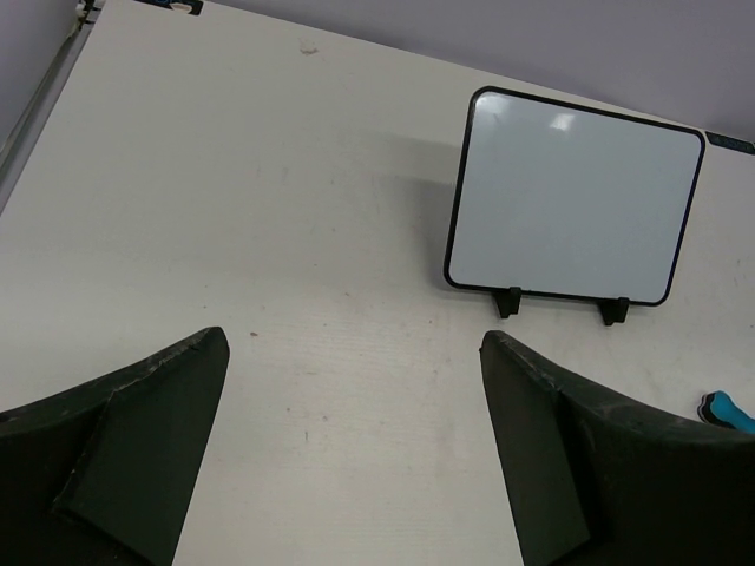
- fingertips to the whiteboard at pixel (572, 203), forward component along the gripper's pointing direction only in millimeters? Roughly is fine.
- 317 millimetres
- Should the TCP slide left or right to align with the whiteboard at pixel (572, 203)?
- Right
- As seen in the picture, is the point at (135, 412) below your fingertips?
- Yes
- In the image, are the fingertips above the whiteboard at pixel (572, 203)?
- No
